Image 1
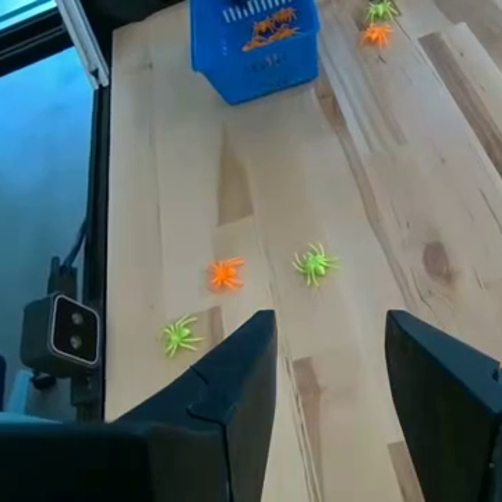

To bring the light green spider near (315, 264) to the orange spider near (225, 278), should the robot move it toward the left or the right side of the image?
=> left
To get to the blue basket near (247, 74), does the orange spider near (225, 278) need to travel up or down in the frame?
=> up
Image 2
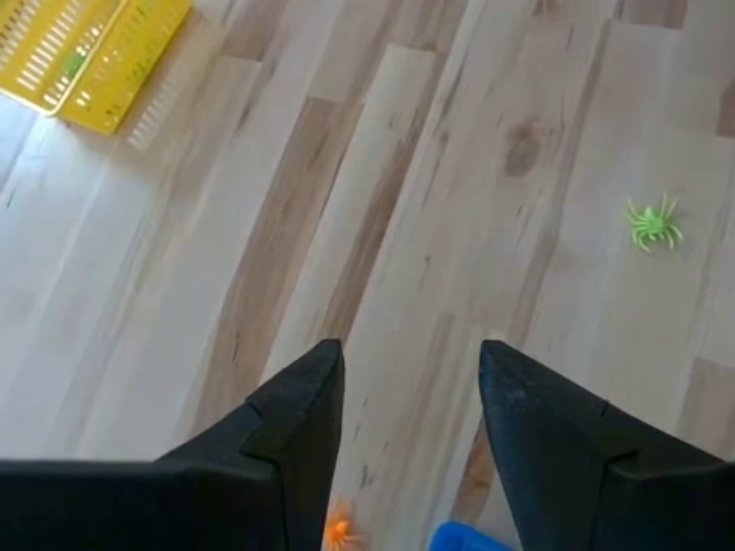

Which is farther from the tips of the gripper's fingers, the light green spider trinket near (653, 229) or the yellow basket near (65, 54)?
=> the yellow basket
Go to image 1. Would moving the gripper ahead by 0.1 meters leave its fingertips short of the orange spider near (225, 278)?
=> yes
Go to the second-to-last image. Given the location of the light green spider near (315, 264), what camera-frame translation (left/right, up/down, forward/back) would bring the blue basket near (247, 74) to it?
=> right 0.057 meters, down 0.165 meters and back 0.073 meters
